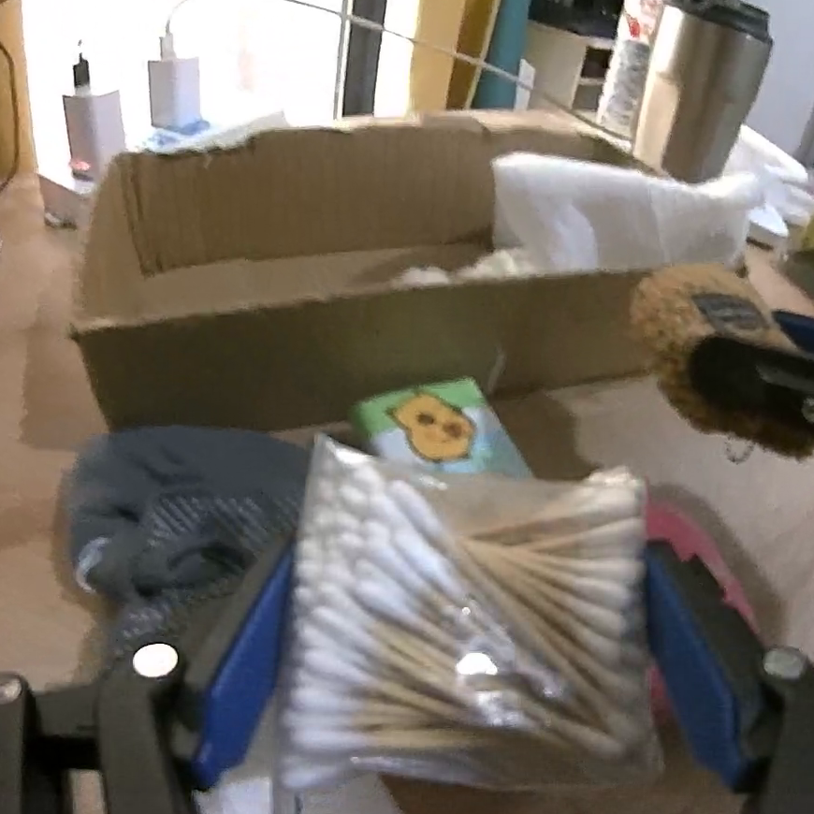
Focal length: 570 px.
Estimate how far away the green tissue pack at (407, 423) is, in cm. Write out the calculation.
Actual size ~ 5.1 cm
Edges: (352, 421), (505, 427)
Size in the image = sqrt((505 - 352)**2 + (427 - 421)**2) = 153 px
Distance = focal length * actual size / size in the image = 570 * 5.1 / 153 = 19.0 cm
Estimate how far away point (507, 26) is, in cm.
94.8
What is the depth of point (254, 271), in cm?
26.3
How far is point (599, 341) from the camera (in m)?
0.226
